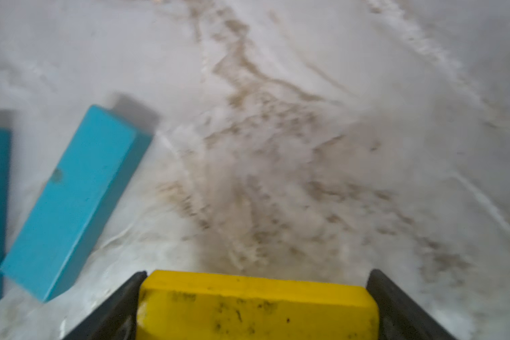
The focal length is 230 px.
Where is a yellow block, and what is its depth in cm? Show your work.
Position in the image: (203, 314)
Endpoints: (137, 314), (378, 314)
Size in pixels = 378 − 137 = 241 px
Real size ≈ 8.1 cm
Depth = focal length × real size ÷ size in pixels = 230 × 8.1 ÷ 241 = 7.7 cm
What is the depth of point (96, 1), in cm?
13.1
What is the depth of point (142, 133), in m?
0.12
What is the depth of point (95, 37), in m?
0.13
